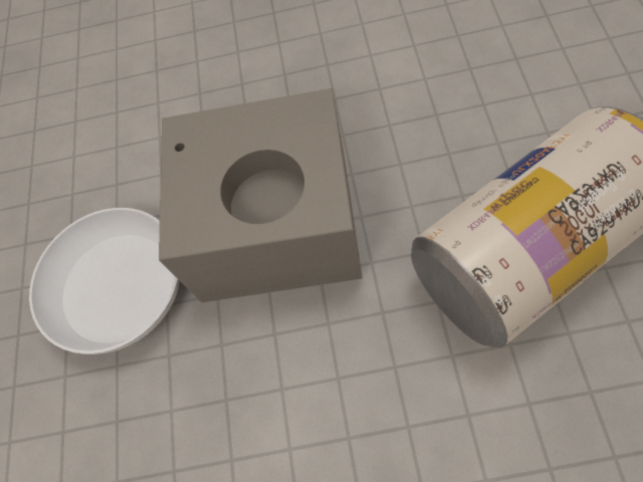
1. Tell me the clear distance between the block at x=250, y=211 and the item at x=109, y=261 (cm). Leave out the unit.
0.6
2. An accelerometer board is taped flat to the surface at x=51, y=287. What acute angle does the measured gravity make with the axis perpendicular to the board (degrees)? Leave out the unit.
56
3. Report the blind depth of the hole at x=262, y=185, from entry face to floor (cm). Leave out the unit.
1.9
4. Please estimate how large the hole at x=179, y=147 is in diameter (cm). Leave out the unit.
0.5
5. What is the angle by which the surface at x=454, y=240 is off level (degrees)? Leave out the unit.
22
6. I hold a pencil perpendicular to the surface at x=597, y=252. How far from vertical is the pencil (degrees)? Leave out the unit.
61
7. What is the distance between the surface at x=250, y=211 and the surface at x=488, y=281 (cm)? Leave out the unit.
12.6
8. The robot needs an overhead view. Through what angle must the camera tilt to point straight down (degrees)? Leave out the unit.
26
